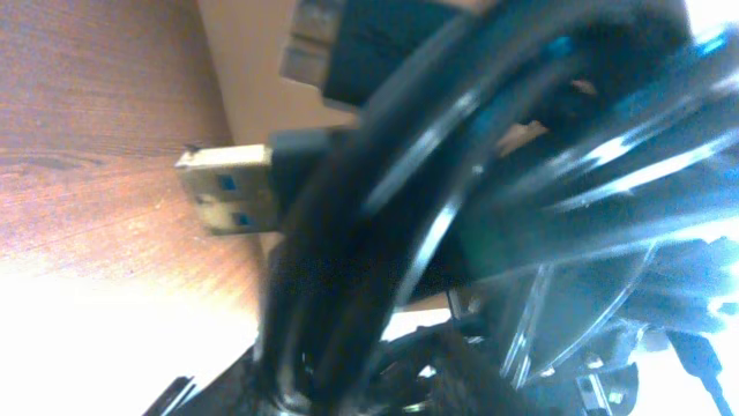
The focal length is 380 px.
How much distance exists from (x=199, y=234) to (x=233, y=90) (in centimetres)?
34.3

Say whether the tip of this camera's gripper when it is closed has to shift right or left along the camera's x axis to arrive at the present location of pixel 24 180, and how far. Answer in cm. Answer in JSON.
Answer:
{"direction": "left", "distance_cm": 34.9}

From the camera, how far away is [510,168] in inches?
3.31

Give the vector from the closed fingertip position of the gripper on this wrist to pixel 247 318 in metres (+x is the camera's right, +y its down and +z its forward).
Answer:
(-0.250, 0.190, 0.670)

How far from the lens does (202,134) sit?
0.711 m

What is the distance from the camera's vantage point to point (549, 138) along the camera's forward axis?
0.083 meters

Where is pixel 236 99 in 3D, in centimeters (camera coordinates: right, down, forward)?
(-29.3, -23.7, 81.6)

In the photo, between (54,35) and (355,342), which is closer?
(355,342)

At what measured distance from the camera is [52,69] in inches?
16.77

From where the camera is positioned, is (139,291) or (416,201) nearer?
(416,201)

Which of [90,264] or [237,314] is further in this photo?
[237,314]

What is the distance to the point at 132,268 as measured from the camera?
490mm

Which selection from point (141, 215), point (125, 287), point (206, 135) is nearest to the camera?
point (125, 287)

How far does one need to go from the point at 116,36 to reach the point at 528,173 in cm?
64.3

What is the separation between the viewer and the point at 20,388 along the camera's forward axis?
1.123 feet

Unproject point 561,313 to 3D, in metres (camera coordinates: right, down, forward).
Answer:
(0.069, 0.038, 0.135)

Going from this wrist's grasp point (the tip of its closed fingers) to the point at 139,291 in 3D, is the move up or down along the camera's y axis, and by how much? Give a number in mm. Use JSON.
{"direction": "down", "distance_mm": 77}

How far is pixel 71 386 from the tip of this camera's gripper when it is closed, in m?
0.453

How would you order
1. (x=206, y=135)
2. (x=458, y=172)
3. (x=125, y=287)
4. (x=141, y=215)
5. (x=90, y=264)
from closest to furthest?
(x=458, y=172)
(x=90, y=264)
(x=125, y=287)
(x=141, y=215)
(x=206, y=135)

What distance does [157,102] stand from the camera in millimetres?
595

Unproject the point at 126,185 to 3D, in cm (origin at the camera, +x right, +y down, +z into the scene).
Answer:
(-33.0, -3.2, 50.4)

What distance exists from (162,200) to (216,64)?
38.5 centimetres

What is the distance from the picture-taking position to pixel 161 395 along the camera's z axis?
504 mm

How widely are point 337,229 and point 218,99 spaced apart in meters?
0.819

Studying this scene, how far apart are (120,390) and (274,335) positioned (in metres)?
0.495

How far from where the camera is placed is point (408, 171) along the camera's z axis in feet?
0.244
